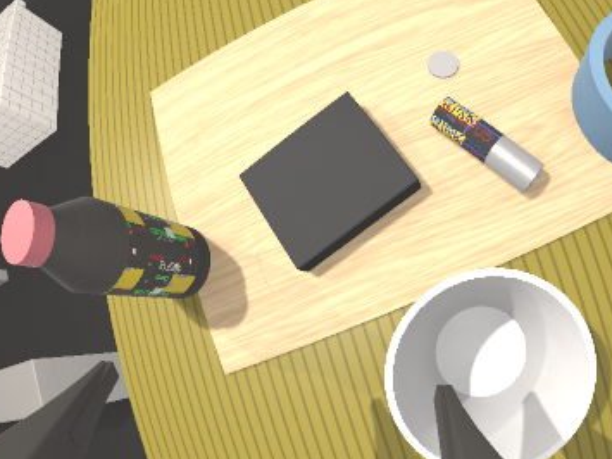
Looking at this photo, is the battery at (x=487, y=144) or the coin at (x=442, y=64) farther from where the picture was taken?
The coin.
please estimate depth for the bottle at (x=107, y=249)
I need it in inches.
About 8.1 in.
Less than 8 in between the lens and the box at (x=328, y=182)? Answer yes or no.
No.
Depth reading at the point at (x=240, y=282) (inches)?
About 11.3 in.
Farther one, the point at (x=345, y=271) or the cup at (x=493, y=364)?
The point at (x=345, y=271).
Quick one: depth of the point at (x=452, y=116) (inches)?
About 9.3 in.
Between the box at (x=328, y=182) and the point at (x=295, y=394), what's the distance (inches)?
About 5.3 in.
